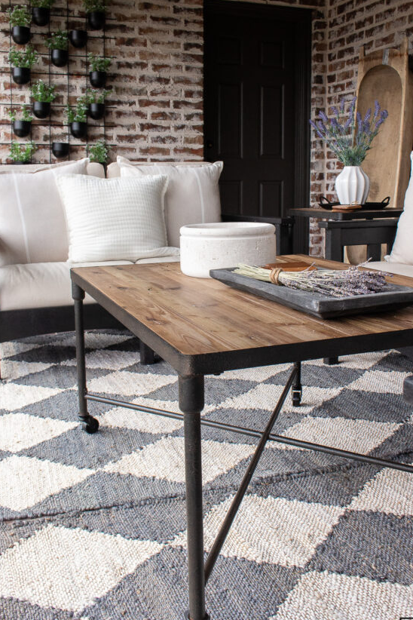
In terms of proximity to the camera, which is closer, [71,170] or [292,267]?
[292,267]

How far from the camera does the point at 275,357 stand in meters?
0.97

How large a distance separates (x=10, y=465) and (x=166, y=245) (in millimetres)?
1529

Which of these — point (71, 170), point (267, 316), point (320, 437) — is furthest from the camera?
point (71, 170)

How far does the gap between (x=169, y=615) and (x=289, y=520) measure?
0.40 metres

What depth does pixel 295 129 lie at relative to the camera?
5535 millimetres

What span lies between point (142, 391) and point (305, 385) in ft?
2.05

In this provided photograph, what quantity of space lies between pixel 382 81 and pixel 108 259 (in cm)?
288

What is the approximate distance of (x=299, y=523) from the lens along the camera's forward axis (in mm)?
1421

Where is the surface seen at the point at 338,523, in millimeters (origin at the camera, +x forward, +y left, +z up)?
(1413, -304, -489)

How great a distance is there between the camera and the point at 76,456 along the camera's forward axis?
1783 mm

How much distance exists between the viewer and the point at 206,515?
1.45 metres

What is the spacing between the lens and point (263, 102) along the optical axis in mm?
5420

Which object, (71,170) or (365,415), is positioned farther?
(71,170)

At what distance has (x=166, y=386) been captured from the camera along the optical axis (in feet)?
7.80

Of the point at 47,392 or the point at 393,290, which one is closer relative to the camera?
the point at 393,290

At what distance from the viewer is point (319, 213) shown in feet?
9.75

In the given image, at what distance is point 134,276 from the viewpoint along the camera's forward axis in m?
1.72

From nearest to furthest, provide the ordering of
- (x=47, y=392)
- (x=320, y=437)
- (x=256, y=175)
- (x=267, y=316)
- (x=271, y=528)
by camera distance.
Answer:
(x=267, y=316), (x=271, y=528), (x=320, y=437), (x=47, y=392), (x=256, y=175)

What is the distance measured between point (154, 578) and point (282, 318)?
0.58 meters

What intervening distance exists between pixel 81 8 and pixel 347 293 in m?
4.31

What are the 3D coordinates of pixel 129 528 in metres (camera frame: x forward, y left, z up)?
(1.42, 0.18, -0.50)

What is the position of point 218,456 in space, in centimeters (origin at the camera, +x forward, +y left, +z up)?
(175, -3, -42)
